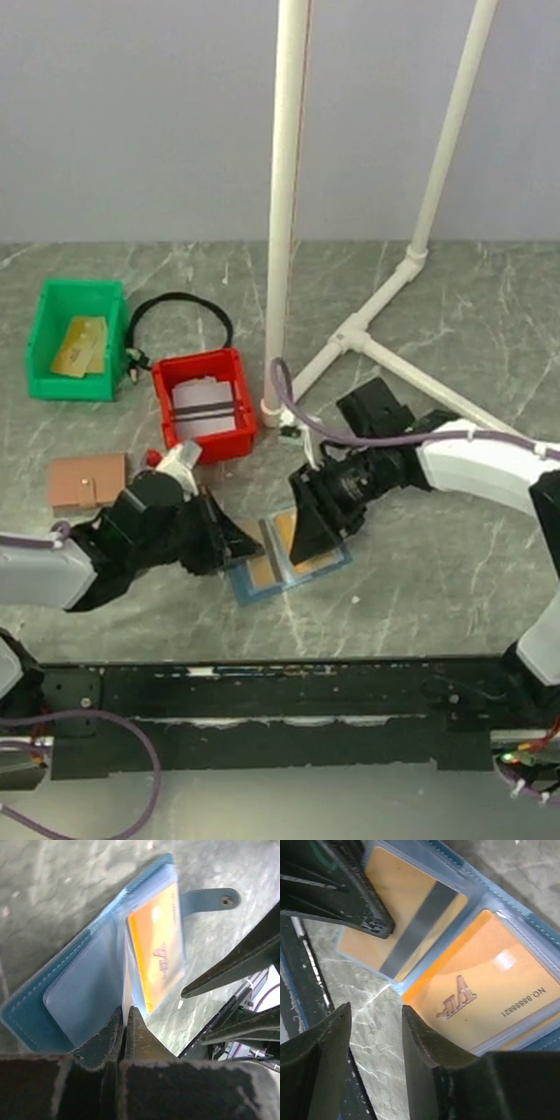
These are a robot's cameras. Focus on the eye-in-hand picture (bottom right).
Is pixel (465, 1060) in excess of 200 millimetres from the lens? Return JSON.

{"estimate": false}

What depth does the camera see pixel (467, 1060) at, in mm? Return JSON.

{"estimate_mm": 72}

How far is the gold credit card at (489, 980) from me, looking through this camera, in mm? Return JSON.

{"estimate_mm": 142}

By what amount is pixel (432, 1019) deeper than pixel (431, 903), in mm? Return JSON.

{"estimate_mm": 30}

